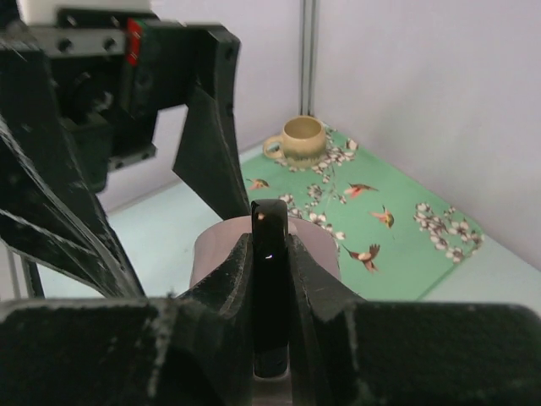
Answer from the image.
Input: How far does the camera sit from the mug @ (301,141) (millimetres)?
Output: 664 millimetres
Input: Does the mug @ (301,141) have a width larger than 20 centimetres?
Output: No
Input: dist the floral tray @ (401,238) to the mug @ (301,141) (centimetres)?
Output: 27 centimetres
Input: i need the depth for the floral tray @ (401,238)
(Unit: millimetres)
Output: 600 millimetres
